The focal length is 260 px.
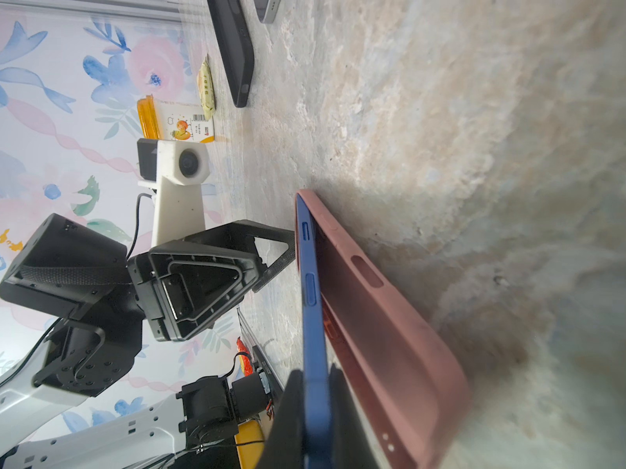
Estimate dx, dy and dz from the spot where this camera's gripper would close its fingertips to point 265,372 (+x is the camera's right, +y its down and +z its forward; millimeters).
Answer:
(-88, 185, 388)

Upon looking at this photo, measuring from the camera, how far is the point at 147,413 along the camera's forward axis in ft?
1.292

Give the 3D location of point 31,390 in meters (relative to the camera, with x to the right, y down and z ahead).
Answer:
(-0.263, 0.137, 0.249)

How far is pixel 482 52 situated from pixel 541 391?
9.6 cm

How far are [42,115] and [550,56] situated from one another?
83.4 centimetres

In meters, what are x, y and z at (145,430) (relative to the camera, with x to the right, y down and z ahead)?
(-0.238, 0.261, 0.376)

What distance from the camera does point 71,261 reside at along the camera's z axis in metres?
0.210

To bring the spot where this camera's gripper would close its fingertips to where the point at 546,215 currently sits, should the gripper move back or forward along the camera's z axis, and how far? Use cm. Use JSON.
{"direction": "back", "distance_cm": 2.5}

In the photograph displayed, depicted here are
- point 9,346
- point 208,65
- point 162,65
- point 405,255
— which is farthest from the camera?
point 162,65

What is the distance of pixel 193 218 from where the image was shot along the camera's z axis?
23.4 cm

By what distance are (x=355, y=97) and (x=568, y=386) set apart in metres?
0.126

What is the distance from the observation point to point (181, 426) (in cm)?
39.0

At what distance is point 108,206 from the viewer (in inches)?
24.33

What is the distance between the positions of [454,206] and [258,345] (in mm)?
536

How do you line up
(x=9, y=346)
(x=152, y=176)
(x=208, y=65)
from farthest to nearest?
(x=9, y=346), (x=208, y=65), (x=152, y=176)

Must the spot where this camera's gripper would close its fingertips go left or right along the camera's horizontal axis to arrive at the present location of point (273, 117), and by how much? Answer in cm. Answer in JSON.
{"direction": "left", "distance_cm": 3.5}

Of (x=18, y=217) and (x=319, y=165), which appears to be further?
(x=18, y=217)

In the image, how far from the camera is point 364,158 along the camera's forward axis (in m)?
0.131

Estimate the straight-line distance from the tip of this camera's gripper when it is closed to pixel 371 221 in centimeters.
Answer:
7.6

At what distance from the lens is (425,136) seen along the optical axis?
0.319ft

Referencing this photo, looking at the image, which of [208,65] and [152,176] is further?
[208,65]

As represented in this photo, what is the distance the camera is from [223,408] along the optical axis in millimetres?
418

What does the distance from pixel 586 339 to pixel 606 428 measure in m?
0.022

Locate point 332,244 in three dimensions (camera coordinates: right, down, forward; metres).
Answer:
(0.010, 0.005, 0.135)

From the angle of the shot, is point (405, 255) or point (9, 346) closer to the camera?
point (405, 255)

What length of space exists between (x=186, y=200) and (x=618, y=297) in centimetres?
24.7

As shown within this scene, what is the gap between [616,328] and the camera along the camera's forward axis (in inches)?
2.39
